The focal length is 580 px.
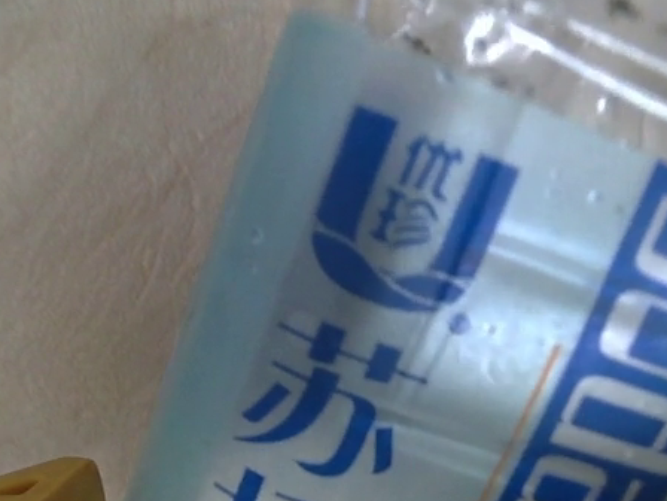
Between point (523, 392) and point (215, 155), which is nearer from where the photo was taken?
point (523, 392)

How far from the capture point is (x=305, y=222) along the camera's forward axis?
0.174 ft

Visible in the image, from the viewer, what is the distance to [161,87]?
0.090 meters

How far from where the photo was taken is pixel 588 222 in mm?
51

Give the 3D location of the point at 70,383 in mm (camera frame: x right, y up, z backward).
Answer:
(-47, -24, -102)

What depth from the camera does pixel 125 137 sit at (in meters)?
0.092

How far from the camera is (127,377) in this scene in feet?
0.337

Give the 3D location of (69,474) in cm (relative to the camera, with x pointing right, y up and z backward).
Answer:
(-3.8, -3.2, -8.1)

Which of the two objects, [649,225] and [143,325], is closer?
[649,225]

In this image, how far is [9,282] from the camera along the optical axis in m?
0.095

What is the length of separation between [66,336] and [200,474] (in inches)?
2.07

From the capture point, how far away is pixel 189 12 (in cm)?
8.8

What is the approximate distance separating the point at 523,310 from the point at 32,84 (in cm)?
7.9

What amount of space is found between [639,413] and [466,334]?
1.8 centimetres

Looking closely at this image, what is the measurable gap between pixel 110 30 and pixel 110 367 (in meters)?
0.056

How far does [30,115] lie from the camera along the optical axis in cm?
8.9

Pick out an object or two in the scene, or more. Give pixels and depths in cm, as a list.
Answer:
- blue label [439,360]: 5.4 cm
